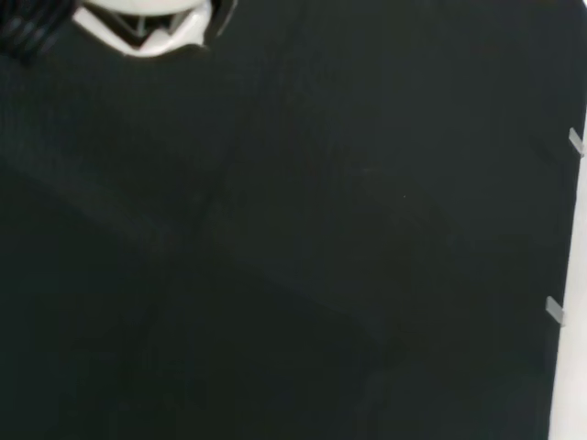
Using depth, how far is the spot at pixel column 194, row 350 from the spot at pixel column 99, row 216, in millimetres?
102 millimetres.
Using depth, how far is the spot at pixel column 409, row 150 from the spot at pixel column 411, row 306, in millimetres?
148 millimetres.
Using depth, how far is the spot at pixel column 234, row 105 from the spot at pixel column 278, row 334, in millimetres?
166 millimetres.
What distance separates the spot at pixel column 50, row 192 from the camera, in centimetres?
31 centimetres.
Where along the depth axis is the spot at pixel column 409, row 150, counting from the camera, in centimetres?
54 centimetres.
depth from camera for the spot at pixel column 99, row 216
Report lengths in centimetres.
32 centimetres.
